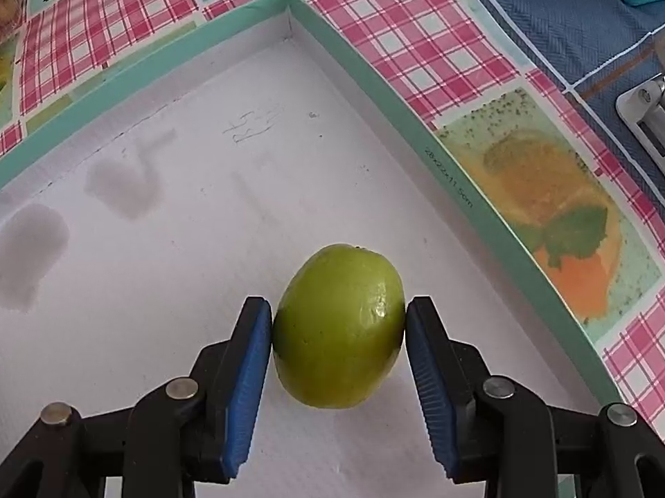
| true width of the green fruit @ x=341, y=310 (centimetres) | 3.5 |
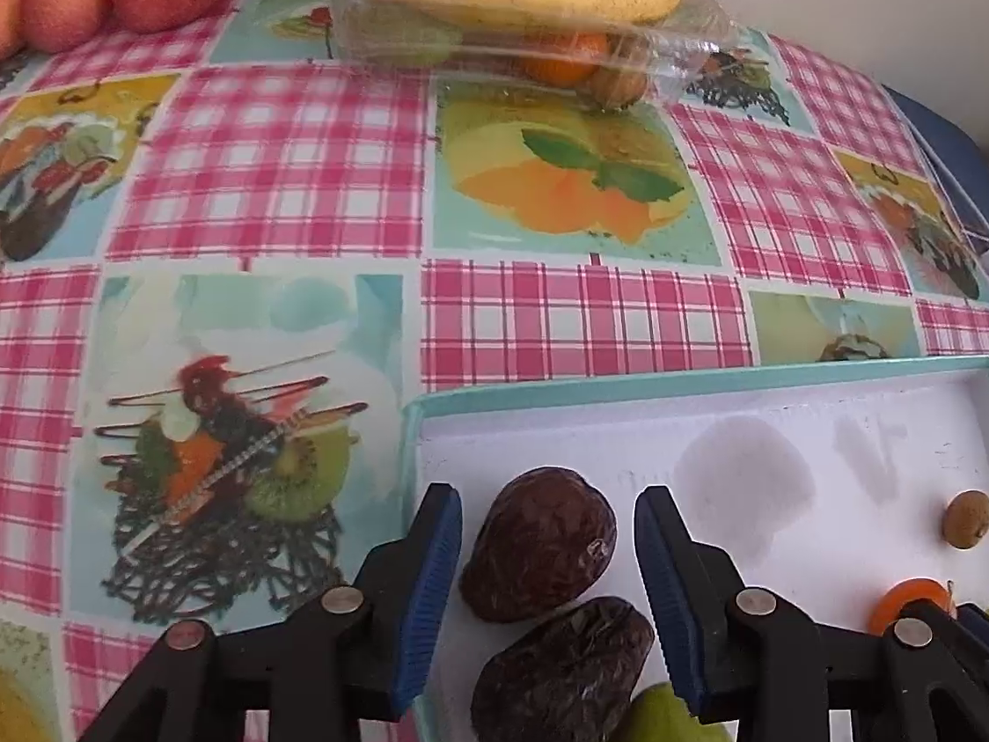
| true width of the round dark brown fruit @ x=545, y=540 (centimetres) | 3.2 |
